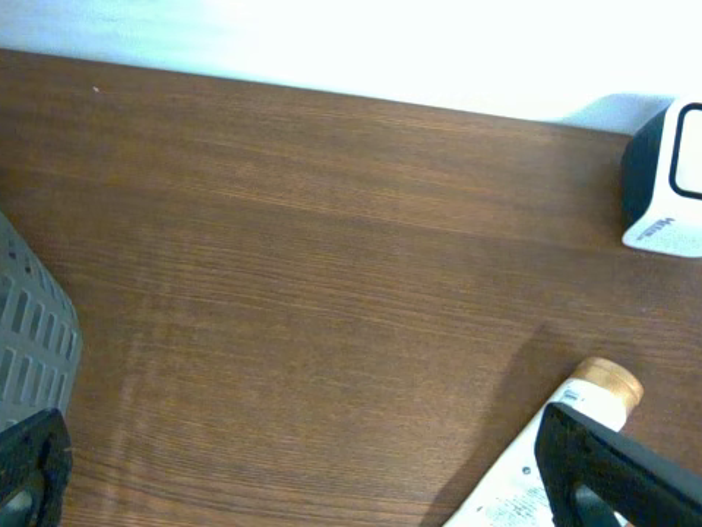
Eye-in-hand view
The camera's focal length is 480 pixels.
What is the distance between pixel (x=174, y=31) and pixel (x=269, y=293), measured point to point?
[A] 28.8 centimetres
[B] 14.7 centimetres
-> A
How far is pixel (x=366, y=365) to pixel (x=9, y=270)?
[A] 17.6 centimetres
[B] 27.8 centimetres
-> B
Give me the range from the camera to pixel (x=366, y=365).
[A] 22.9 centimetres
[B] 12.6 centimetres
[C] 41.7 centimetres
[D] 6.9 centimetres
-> C
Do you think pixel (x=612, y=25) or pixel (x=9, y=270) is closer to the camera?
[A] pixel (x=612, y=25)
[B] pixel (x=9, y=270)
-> B
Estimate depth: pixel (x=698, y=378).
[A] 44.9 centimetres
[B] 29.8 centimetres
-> A
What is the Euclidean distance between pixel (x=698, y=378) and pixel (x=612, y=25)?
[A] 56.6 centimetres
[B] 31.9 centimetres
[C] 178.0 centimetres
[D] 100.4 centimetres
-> B
